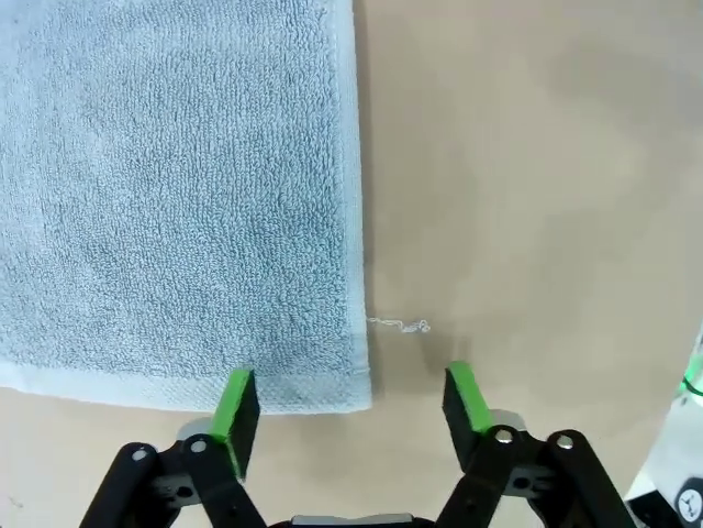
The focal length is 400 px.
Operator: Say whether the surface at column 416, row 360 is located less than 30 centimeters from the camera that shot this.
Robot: yep
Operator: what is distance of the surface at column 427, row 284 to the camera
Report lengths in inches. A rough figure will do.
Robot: Depth: 6 inches.
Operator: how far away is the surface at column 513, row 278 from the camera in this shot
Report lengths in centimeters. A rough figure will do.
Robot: Estimated at 14 centimeters.
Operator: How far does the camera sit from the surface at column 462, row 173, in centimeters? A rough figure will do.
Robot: The camera is 13 centimeters from the surface at column 462, row 173.
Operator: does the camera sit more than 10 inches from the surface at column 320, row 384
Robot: nope
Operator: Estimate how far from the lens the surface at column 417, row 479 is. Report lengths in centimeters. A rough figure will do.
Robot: About 18 centimeters from the camera.
